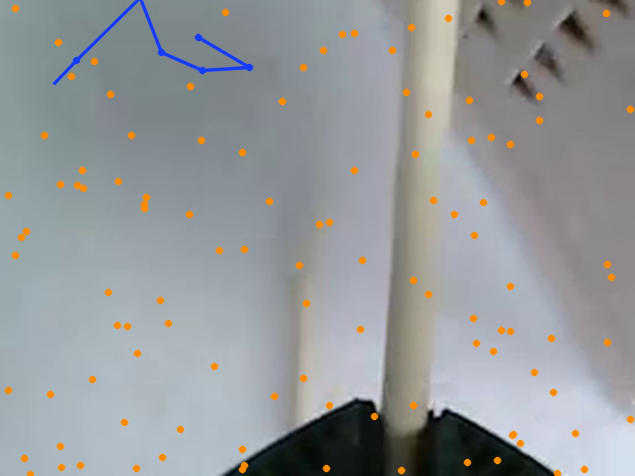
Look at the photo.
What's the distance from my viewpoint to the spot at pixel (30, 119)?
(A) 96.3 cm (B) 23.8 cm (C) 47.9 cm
B
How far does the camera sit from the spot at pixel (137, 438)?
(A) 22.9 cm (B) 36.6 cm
A
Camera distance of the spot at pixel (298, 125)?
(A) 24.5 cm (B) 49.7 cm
A
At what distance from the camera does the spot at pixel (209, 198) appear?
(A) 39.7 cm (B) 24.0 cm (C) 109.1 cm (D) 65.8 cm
B
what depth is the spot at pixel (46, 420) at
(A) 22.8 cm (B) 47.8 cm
A
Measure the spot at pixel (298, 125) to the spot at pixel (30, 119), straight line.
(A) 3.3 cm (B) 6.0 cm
B
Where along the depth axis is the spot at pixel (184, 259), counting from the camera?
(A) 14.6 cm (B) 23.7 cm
B
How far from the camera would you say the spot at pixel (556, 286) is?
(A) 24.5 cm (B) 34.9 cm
A
